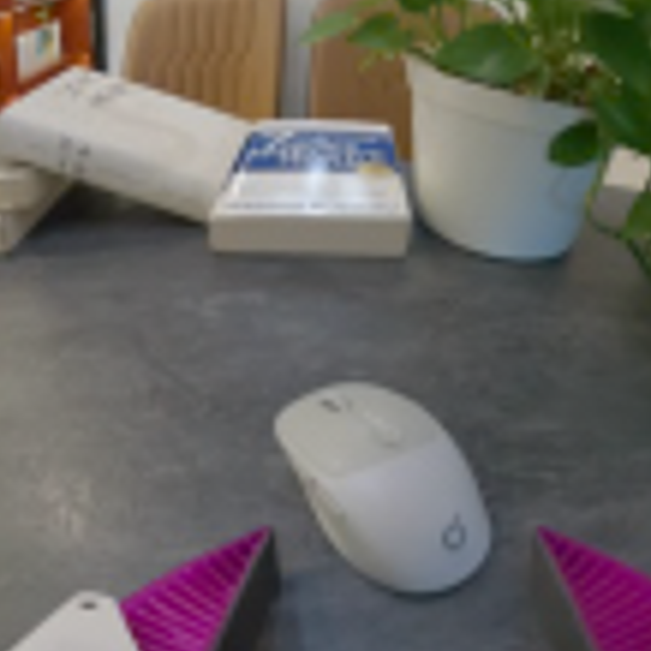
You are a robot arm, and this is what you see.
What depth would a depth sensor at the camera report for the spot at (630, 367)?

28.2 centimetres

What's the 3D distance the spot at (104, 612) to the spot at (486, 217)?

32.8 centimetres

The spot at (397, 104) is how far from the camera?

91.6 centimetres

Give an estimate of the distance between the spot at (164, 630) and the spot at (397, 104).

96.5 centimetres

